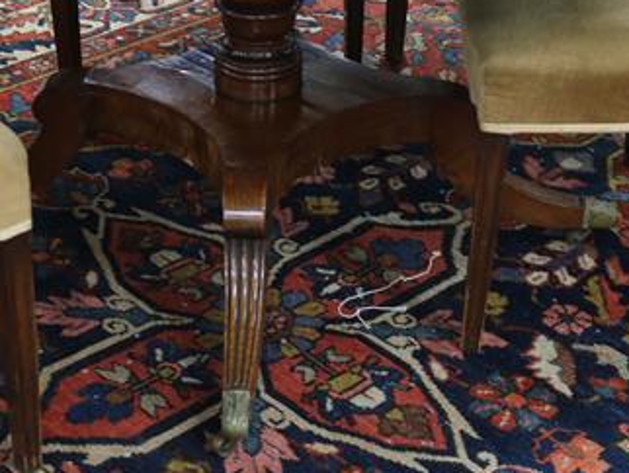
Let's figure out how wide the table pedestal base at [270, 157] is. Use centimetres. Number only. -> 81.9
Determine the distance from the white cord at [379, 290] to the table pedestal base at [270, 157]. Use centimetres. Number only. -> 26.4
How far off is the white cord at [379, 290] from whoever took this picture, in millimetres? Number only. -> 2772
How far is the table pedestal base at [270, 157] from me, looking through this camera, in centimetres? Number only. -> 269.5
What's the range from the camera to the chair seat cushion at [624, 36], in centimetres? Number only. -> 249.6
